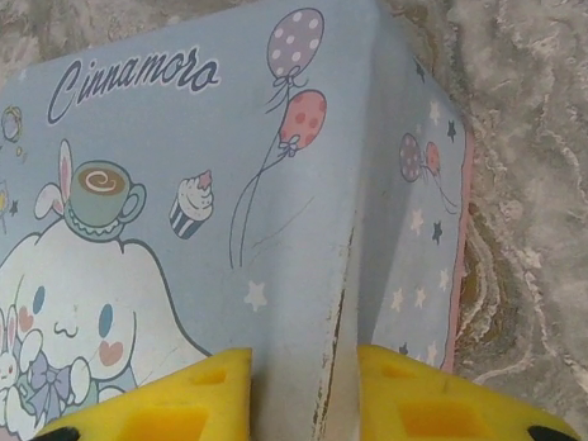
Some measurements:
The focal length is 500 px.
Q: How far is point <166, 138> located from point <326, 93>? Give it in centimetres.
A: Approximately 4.7 cm
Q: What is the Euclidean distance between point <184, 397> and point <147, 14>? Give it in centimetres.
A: Approximately 27.1 cm
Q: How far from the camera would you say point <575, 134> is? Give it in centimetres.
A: Approximately 14.0 cm
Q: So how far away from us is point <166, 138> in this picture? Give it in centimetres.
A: Approximately 12.0 cm
